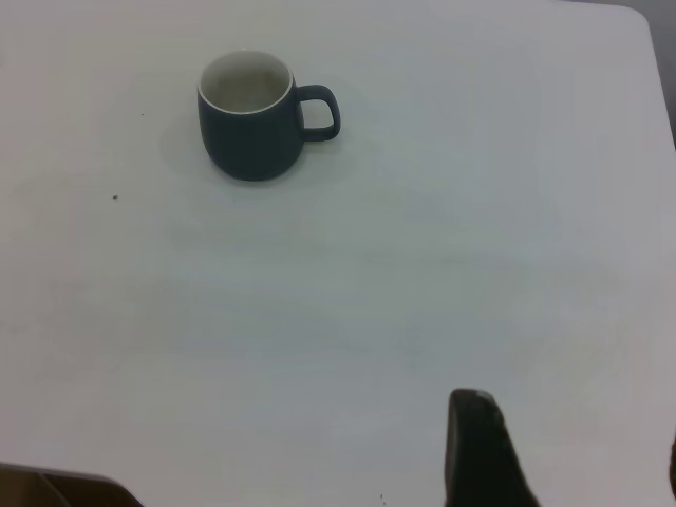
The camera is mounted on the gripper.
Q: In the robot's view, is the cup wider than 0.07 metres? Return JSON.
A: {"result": true}
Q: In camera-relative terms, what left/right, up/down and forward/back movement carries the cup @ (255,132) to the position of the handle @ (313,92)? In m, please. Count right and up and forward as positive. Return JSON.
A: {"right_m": 0.048, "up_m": 0.044, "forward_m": 0.040}
